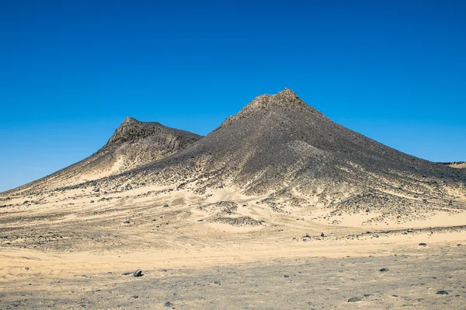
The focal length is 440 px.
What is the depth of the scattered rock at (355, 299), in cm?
907.8
